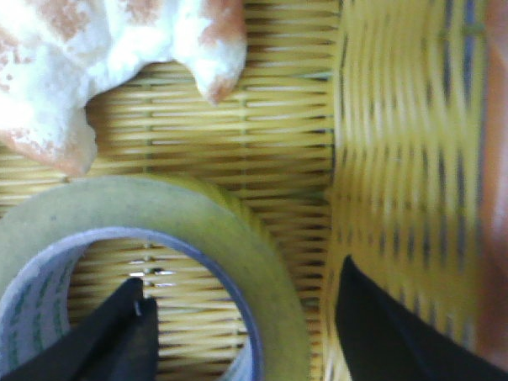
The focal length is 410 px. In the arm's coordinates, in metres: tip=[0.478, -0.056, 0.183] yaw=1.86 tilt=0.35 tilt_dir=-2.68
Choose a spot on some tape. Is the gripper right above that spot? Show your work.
Tape: pixel (23, 262)
Where the gripper would land: (247, 300)
Gap right in the image ≈ -0.066 m
Gap up in the image ≈ 0.012 m
Image right, in the arm's axes = (cos(yaw), sin(yaw)) = (cos(1.86), sin(1.86)) = (-0.285, 0.958)
Image up, in the arm's axes = (-sin(yaw), cos(yaw)) = (-0.958, -0.285)
Move = gap right · image right + gap up · image up = -0.066 · (-0.285, 0.958) + 0.012 · (-0.958, -0.285) = (0.007, -0.067) m
New position = tip + move = (0.478, -0.056) + (0.007, -0.067) = (0.485, -0.123) m
Distance to move = √(0.007² + (-0.067)²) = 0.067 m
Lined up (within 0.02 m)? 0.067 ≥ 0.02, so no
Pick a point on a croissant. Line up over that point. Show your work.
Croissant: pixel (45, 55)
Where the gripper would land: (247, 300)
Gap right in the image ≈ -0.063 m
Gap up in the image ≈ 0.077 m
Image right, in the arm's axes = (cos(yaw), sin(yaw)) = (cos(1.86), sin(1.86)) = (-0.285, 0.958)
Image up, in the arm's axes = (-sin(yaw), cos(yaw)) = (-0.958, -0.285)
Move = gap right · image right + gap up · image up = -0.063 · (-0.285, 0.958) + 0.077 · (-0.958, -0.285) = (-0.056, -0.082) m
New position = tip + move = (0.478, -0.056) + (-0.056, -0.082) = (0.422, -0.138) m
Distance to move = √((-0.056)² + (-0.082)²) = 0.099 m
Lined up before moving (within 0.02 m)? 0.099 ≥ 0.02, so no
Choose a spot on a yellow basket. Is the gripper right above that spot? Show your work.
Yellow basket: pixel (344, 136)
Where the gripper would land: (247, 300)
Gap right in the image ≈ 0.038 m
Gap up in the image ≈ 0.052 m
Image right, in the arm's axes = (cos(yaw), sin(yaw)) = (cos(1.86), sin(1.86)) = (-0.285, 0.958)
Image up, in the arm's axes = (-sin(yaw), cos(yaw)) = (-0.958, -0.285)
Move = gap right · image right + gap up · image up = 0.038 · (-0.285, 0.958) + 0.052 · (-0.958, -0.285) = (-0.061, 0.022) m
New position = tip + move = (0.478, -0.056) + (-0.061, 0.022) = (0.417, -0.034) m
Distance to move = √((-0.061)² + 0.022²) = 0.065 m
Lined up (within 0.02 m)? 0.065 ≥ 0.02, so no
